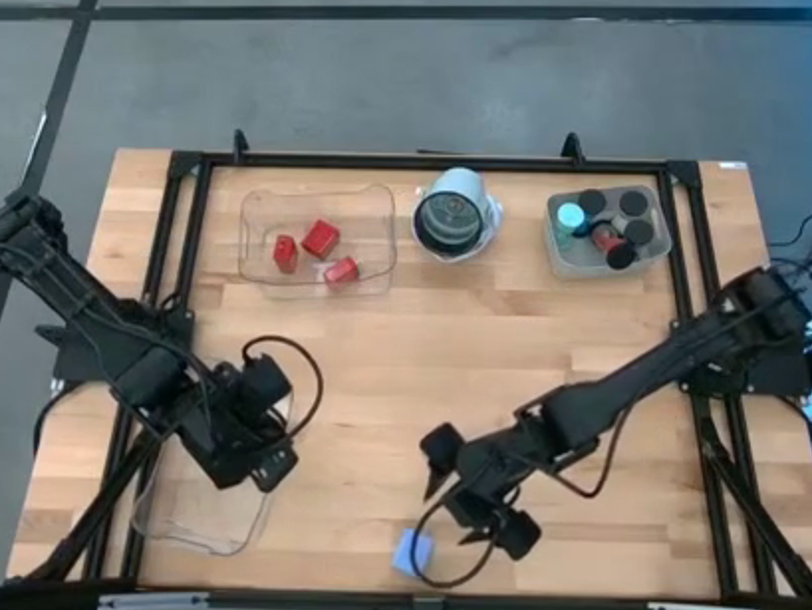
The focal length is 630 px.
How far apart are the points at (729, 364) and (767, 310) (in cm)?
24.8
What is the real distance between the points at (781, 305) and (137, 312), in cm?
81.7
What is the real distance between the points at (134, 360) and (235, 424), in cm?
11.7
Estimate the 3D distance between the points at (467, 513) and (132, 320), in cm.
53.3
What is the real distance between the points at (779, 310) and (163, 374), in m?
0.635
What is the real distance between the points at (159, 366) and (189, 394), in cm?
4.4
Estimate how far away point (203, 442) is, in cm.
61.2
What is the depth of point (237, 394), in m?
0.738
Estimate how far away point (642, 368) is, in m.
0.686
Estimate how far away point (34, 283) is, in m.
0.635
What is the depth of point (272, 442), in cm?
72.7
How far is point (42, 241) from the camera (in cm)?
64.8
